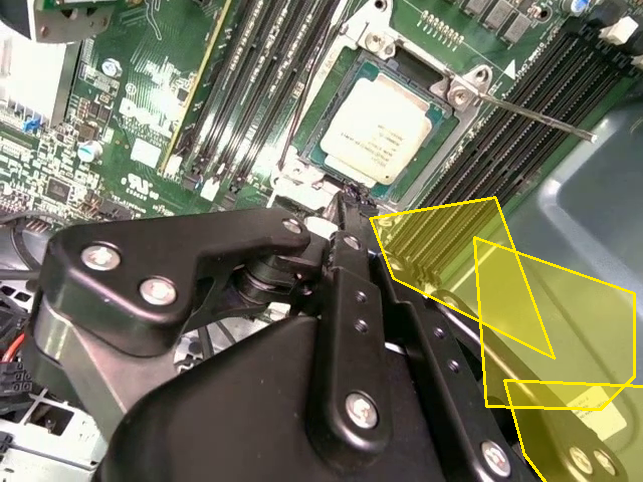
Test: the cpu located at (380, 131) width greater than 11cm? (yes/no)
No
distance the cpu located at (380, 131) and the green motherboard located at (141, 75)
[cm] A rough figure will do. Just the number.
11
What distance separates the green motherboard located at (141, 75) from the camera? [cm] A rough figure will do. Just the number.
18
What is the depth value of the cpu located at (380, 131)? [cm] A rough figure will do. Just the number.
19
